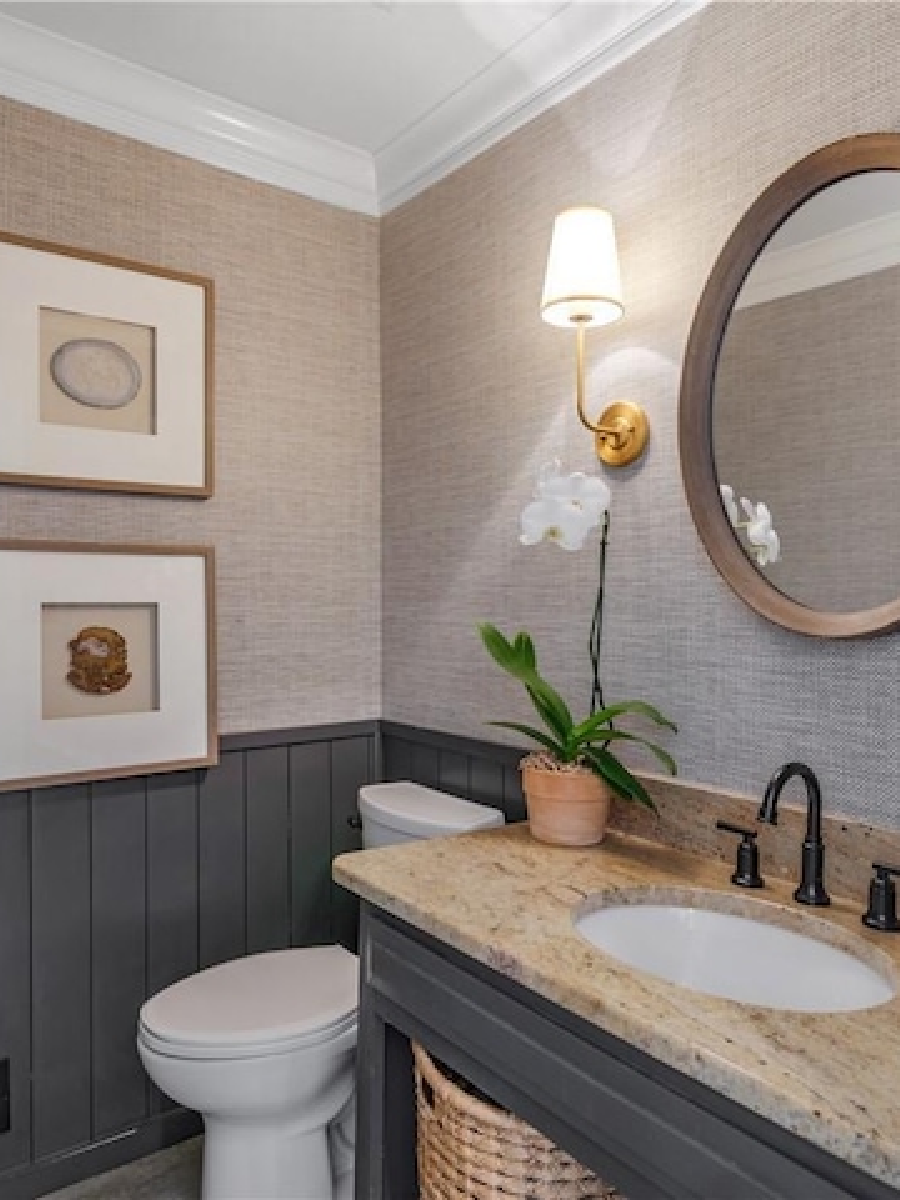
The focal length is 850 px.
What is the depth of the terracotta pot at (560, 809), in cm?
151.7
